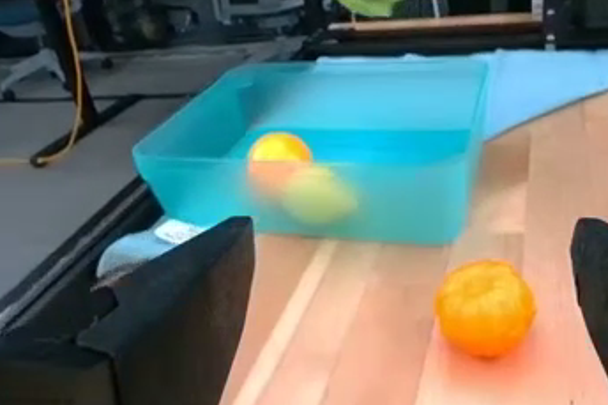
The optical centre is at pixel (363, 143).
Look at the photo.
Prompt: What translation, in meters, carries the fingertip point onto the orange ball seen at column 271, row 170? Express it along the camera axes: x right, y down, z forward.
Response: (-0.073, -0.001, 0.280)

